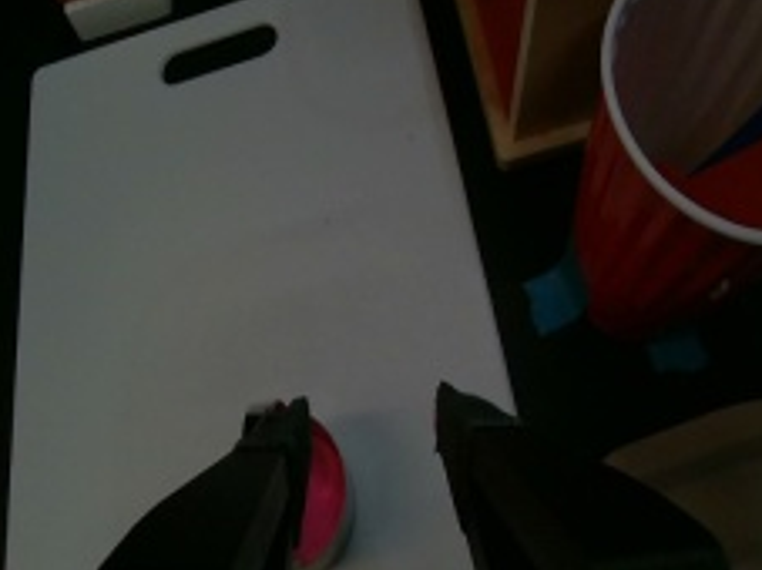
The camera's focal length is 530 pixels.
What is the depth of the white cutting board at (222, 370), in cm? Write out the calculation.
True size ≈ 27.2 cm
Edges: (19, 366), (505, 376)
Size in pixels = √((505 − 19)² + (376 − 366)²) = 486 px
Depth = focal length × true size / size in pixels = 530 × 27.2 / 486 = 29.7 cm
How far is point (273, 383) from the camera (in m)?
0.276
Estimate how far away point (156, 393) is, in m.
0.285
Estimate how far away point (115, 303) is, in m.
0.305
